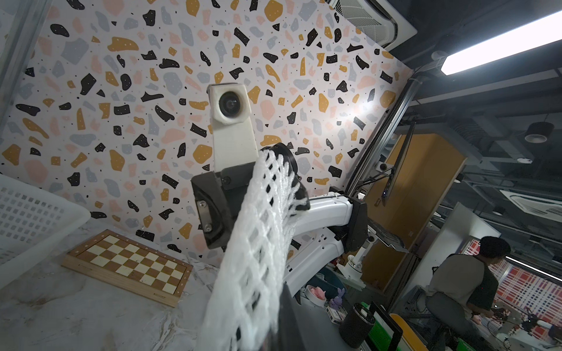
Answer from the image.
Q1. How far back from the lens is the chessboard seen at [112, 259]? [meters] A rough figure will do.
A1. roughly 0.44 m

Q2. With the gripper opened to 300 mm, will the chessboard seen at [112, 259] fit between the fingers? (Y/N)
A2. Y

